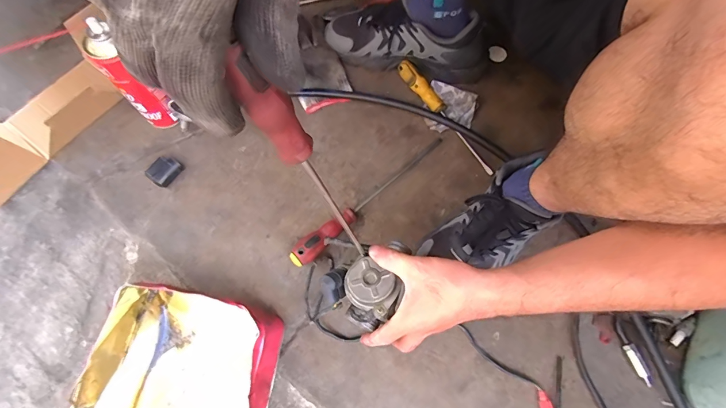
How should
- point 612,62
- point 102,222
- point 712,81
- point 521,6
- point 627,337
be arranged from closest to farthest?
point 712,81 → point 612,62 → point 521,6 → point 627,337 → point 102,222

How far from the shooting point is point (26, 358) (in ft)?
1.663

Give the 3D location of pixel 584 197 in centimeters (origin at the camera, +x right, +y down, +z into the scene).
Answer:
(17.1, -0.5, 27.4)

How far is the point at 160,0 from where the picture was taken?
0.115 m

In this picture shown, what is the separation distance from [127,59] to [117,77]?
435 mm

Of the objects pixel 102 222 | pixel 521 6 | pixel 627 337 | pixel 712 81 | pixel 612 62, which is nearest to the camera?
pixel 712 81

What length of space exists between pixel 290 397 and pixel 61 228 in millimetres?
450

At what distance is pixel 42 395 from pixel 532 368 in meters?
0.680

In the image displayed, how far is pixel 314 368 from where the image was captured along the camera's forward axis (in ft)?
1.547

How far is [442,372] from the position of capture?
47.4cm

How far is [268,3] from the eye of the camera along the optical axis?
0.453 ft

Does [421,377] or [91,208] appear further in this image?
[91,208]

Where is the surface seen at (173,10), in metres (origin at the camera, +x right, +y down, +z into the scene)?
(-0.062, -0.064, 0.117)

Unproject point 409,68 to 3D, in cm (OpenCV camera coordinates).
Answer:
(8.2, -23.7, 61.9)

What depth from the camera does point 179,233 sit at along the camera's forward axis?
537 millimetres

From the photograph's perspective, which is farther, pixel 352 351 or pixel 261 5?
pixel 352 351

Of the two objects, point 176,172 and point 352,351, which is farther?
point 176,172

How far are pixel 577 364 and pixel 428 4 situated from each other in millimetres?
555

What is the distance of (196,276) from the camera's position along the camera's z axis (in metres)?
0.513

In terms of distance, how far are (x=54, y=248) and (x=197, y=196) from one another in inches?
9.36

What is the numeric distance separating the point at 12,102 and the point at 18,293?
1.113 feet

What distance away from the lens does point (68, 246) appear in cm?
54.8

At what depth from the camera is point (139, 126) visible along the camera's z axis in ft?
1.977
